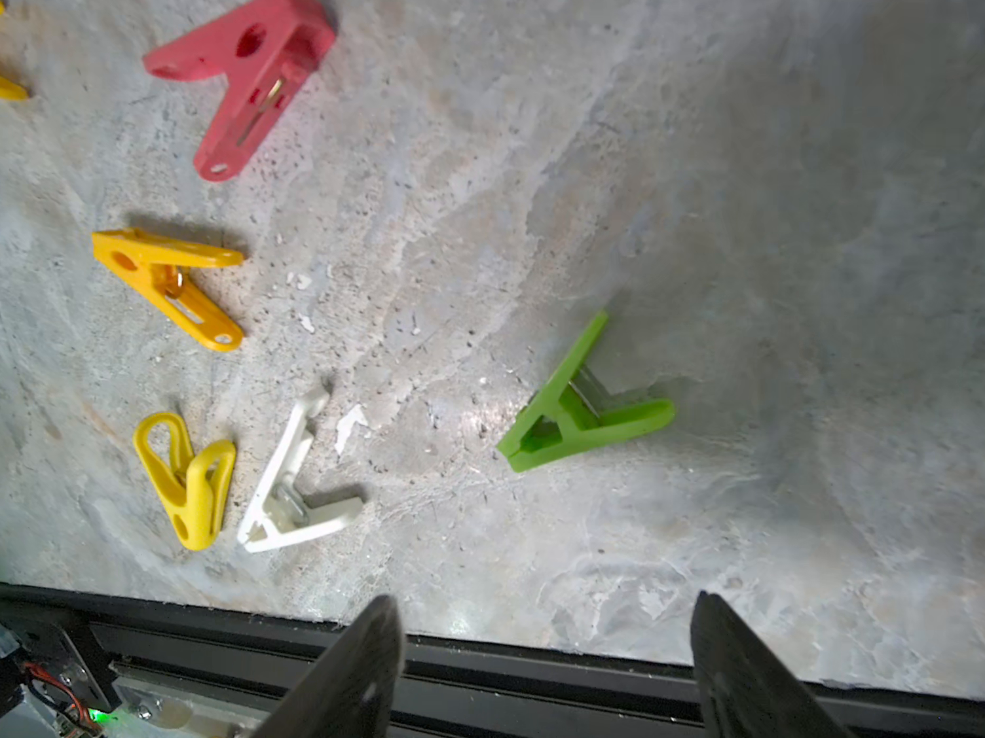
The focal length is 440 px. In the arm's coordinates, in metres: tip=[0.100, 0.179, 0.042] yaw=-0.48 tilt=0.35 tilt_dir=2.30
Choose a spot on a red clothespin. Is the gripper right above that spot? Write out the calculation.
Red clothespin: pixel (266, 44)
Spot straight below the gripper: (583, 506)
Gap right in the picture ≈ -0.081 m
Gap up in the picture ≈ 0.112 m
Picture right, in the arm's axes = (cos(yaw), sin(yaw)) = (cos(-0.48), sin(-0.48)) = (0.887, -0.462)
Picture up, in the arm's axes = (-sin(yaw), cos(yaw)) = (0.462, 0.887)
Move = gap right · picture right + gap up · picture up = -0.081 · (0.887, -0.462) + 0.112 · (0.462, 0.887) = (-0.020, 0.137) m
Target = tip + move = (0.100, 0.179) + (-0.020, 0.137) = (0.080, 0.316) m
Length of the move = √((-0.020)² + 0.137²) = 0.138 m
Lined up (within 0.02 m)? 0.138 ≥ 0.02, so no
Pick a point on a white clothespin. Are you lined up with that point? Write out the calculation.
White clothespin: pixel (279, 522)
Spot straight below the gripper: (583, 506)
Gap right in the picture ≈ -0.107 m
Gap up in the picture ≈ -0.023 m
Picture right, in the arm's axes = (cos(yaw), sin(yaw)) = (cos(-0.48), sin(-0.48)) = (0.887, -0.462)
Picture up, in the arm's axes = (-sin(yaw), cos(yaw)) = (0.462, 0.887)
Move = gap right · picture right + gap up · picture up = -0.107 · (0.887, -0.462) + (-0.023) · (0.462, 0.887) = (-0.106, 0.029) m
Target = tip + move = (0.100, 0.179) + (-0.106, 0.029) = (-0.006, 0.208) m
Length of the move = √((-0.106)² + 0.029²) = 0.110 m
Lined up (within 0.02 m)? 0.110 ≥ 0.02, so no
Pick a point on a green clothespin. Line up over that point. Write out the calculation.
Green clothespin: pixel (558, 429)
Spot straight below the gripper: (583, 506)
Gap right in the picture ≈ -0.006 m
Gap up in the picture ≈ 0.026 m
Picture right, in the arm's axes = (cos(yaw), sin(yaw)) = (cos(-0.48), sin(-0.48)) = (0.887, -0.462)
Picture up, in the arm's axes = (-sin(yaw), cos(yaw)) = (0.462, 0.887)
Move = gap right · picture right + gap up · picture up = -0.006 · (0.887, -0.462) + 0.026 · (0.462, 0.887) = (0.007, 0.026) m
Target = tip + move = (0.100, 0.179) + (0.007, 0.026) = (0.107, 0.205) m
Length of the move = √(0.007² + 0.026²) = 0.027 m
Already lined up (within 0.02 m)? 0.027 ≥ 0.02, so no
